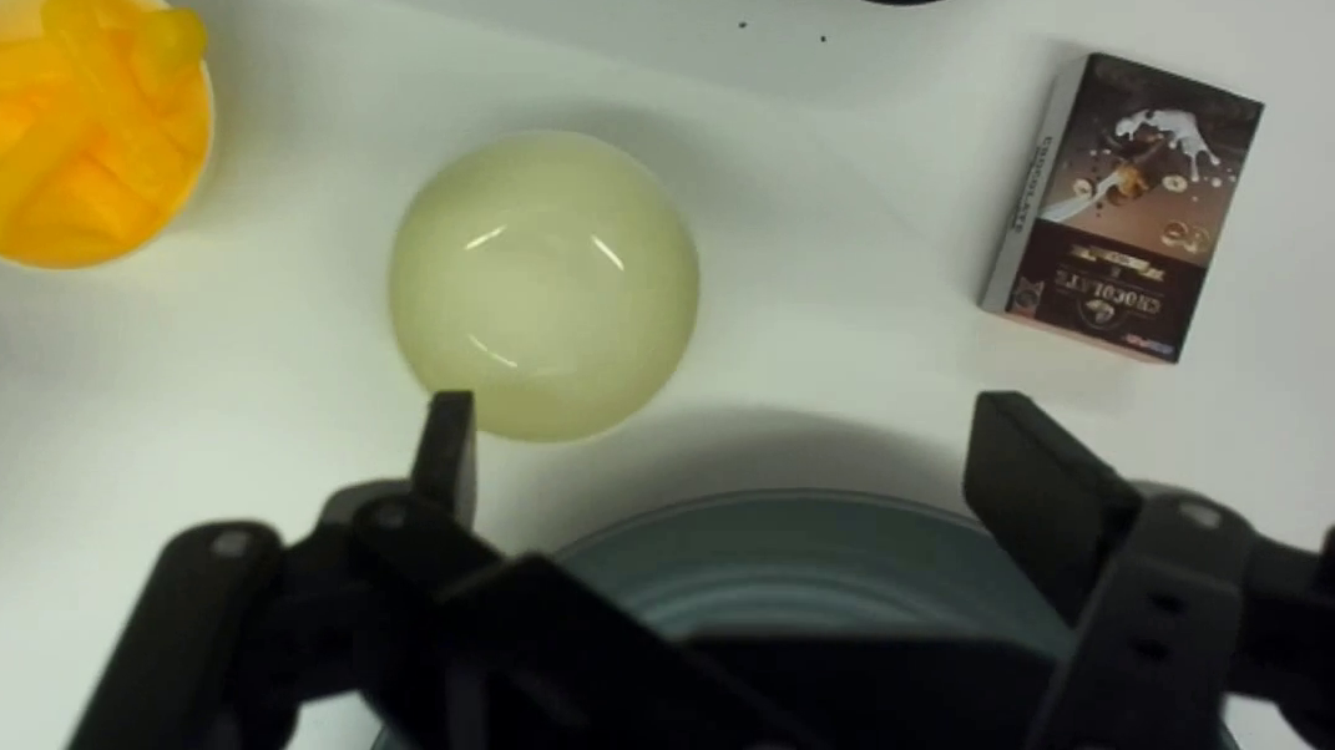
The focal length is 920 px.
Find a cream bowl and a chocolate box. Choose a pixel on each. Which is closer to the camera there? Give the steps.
Cream bowl: pixel (544, 288), depth ≈ 28.0 cm
Chocolate box: pixel (1137, 214), depth ≈ 25.1 cm
Comparison: 25.1 < 28.0
Closer: chocolate box
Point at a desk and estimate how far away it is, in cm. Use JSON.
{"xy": [239, 378], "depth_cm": 28.5}
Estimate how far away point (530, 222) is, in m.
0.278
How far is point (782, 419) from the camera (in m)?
0.279
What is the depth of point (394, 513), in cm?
11.5
